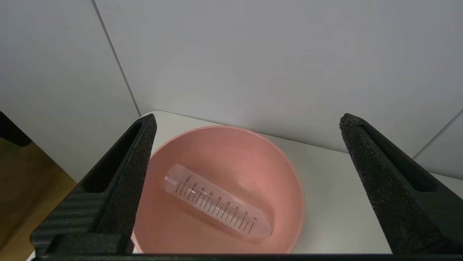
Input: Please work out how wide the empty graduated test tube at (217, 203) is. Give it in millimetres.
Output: 29 millimetres or so.
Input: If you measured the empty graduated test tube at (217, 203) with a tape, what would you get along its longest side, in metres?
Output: About 0.120 metres, I think.
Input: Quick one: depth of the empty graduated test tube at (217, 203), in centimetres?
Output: Its depth is about 23.3 centimetres.
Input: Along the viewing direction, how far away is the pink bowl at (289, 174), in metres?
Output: It's 0.227 metres away.
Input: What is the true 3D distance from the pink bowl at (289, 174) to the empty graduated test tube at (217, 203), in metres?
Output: approx 0.077 metres
